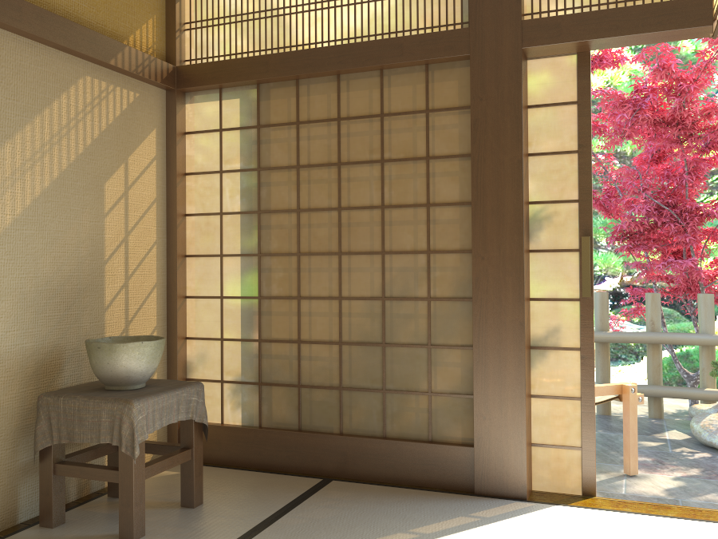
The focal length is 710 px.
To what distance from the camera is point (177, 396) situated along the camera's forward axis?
3240mm

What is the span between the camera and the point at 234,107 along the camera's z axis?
418 cm

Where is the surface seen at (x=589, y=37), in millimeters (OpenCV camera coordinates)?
(1105, -1111, 3375)

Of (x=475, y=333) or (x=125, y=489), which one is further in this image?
(x=475, y=333)

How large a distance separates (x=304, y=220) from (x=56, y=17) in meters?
1.61

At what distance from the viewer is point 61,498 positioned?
319 centimetres

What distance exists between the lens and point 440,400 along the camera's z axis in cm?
374

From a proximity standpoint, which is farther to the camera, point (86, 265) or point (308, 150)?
point (308, 150)

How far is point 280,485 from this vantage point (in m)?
3.73

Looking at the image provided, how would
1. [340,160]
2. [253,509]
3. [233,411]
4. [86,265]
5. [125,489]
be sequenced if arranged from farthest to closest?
1. [233,411]
2. [340,160]
3. [86,265]
4. [253,509]
5. [125,489]

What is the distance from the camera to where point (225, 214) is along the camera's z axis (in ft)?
13.8

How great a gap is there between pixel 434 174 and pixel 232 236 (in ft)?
4.17

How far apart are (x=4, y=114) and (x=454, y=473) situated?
9.06ft

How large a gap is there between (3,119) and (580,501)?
10.7 ft

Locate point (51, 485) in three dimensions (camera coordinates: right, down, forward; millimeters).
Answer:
(-1360, 955, 3136)

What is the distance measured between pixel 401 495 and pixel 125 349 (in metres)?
1.53

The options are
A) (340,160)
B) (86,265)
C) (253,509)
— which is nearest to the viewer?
(253,509)

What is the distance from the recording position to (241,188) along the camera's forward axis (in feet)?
13.7

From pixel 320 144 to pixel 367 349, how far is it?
46.4 inches

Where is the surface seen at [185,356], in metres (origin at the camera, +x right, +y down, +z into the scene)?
(-1.05, 0.53, 4.30)

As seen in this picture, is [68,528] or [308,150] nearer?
[68,528]

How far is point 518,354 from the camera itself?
350 cm

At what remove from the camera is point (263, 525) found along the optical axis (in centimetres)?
317
